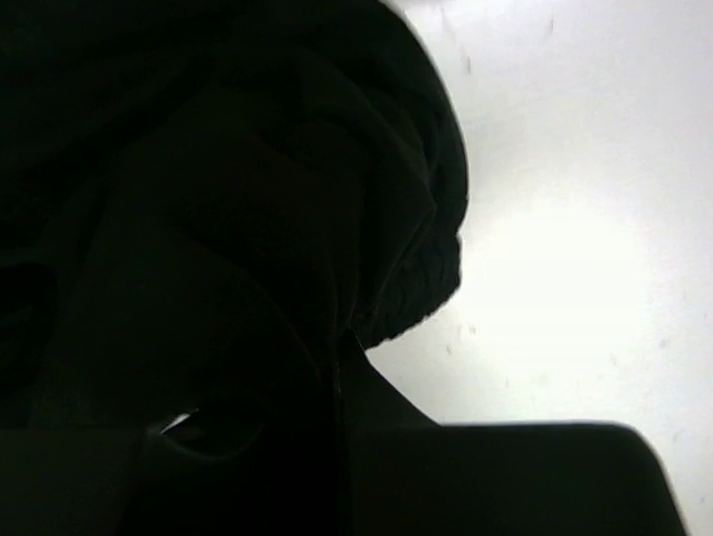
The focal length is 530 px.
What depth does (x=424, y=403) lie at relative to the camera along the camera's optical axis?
29.0cm

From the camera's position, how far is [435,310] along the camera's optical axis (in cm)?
26.6

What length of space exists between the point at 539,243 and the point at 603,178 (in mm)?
42

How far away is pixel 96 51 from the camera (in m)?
0.21

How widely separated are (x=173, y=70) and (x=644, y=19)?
202mm

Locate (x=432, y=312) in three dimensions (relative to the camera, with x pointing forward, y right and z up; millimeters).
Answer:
(266, 38, -22)

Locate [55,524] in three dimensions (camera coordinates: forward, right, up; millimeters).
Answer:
(30, -18, -15)

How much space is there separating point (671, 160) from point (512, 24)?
0.10 metres

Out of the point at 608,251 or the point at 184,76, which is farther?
the point at 608,251

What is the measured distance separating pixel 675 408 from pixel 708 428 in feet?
0.08

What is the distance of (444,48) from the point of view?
230 millimetres

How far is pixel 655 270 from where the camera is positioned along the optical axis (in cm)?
26.4

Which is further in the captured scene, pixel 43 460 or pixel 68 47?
pixel 68 47

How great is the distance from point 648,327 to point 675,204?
65 millimetres

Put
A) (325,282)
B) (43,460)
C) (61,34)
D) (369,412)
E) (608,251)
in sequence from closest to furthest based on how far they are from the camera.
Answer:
1. (43,460)
2. (369,412)
3. (325,282)
4. (61,34)
5. (608,251)

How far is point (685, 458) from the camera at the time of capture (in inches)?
11.90

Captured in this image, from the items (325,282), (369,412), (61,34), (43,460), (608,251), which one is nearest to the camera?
(43,460)

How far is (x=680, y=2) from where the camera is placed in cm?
22.5

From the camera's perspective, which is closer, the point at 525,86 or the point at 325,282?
the point at 325,282

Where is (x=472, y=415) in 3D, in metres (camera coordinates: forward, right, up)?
(0.293, 0.064, -0.081)

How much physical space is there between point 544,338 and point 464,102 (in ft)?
0.42

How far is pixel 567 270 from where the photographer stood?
26.4 centimetres

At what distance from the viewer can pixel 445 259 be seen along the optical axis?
253mm
